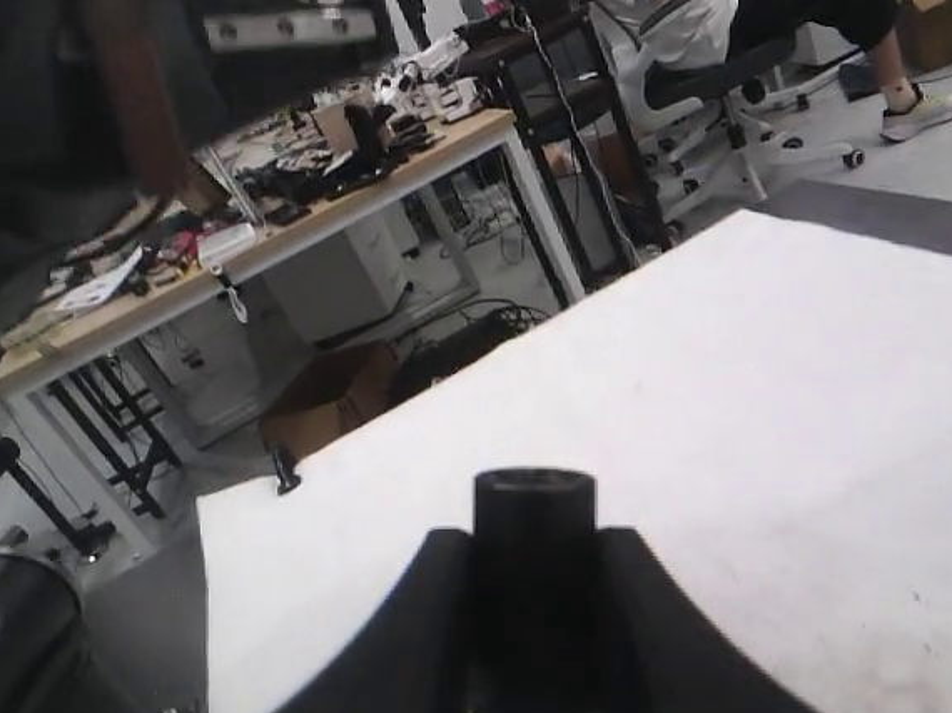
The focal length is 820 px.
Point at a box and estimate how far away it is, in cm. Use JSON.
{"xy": [343, 391], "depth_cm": 202.3}
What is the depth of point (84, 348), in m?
1.602
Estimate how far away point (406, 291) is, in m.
3.116
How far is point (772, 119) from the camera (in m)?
3.095
